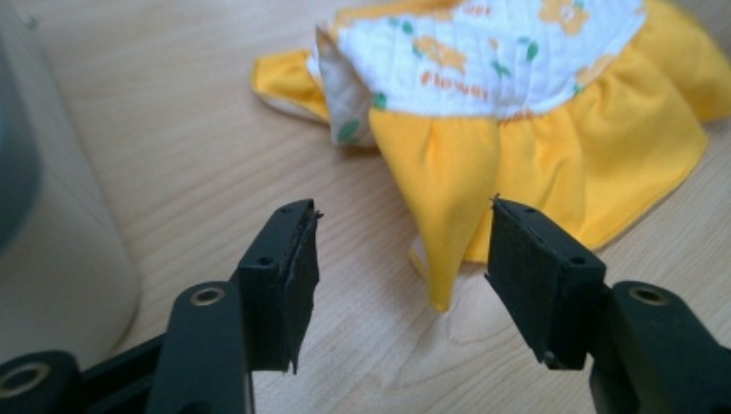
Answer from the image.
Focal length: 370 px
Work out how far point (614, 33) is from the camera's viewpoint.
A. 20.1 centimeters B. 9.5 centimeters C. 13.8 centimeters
A.
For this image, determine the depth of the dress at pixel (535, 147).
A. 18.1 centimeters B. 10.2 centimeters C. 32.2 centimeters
A.
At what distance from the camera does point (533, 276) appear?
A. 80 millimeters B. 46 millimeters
A.
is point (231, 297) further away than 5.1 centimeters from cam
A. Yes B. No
A.
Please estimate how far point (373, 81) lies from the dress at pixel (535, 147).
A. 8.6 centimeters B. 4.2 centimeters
A.
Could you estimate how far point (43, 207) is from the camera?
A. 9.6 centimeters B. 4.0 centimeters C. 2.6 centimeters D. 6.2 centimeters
A.
